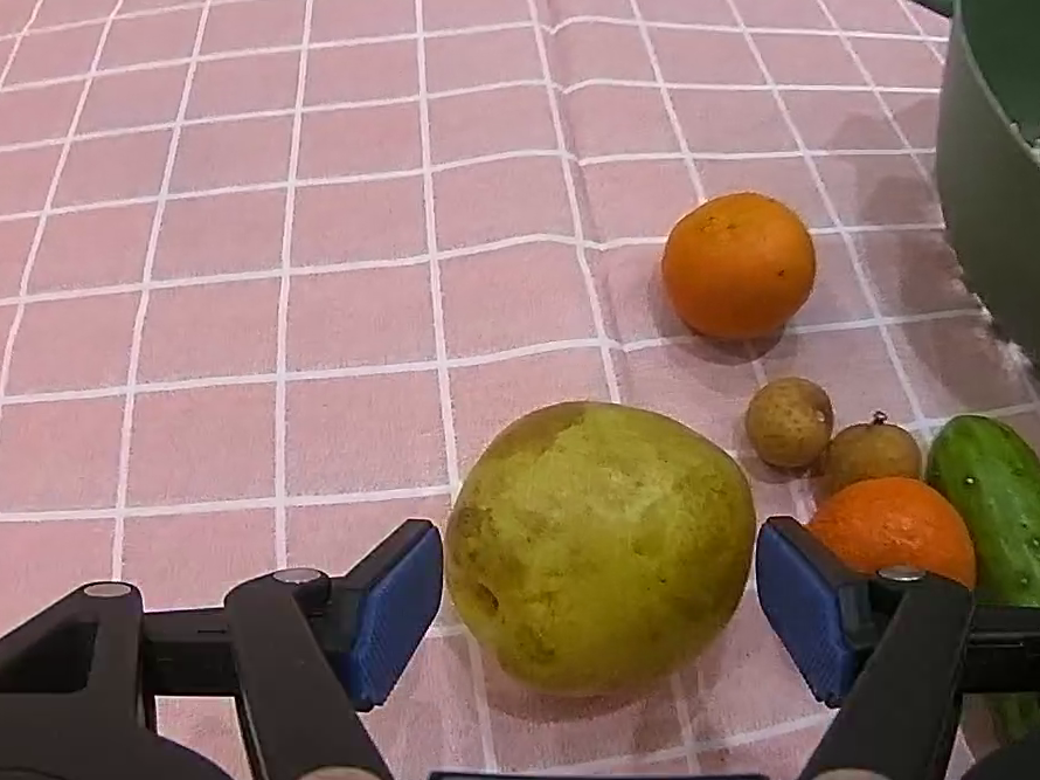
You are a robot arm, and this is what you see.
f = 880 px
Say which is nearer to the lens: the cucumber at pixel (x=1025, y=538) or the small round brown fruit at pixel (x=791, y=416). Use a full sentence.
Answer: Between the cucumber at pixel (x=1025, y=538) and the small round brown fruit at pixel (x=791, y=416), the one more in the foreground is the cucumber.
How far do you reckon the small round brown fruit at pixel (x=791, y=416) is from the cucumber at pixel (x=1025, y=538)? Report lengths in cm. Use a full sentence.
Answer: In the real scene, the small round brown fruit at pixel (x=791, y=416) and the cucumber at pixel (x=1025, y=538) are separated by 6.9 centimeters, point to point.
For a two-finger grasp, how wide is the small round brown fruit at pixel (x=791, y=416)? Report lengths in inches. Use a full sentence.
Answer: The span of the small round brown fruit at pixel (x=791, y=416) from edge to edge is 0.9 inches.
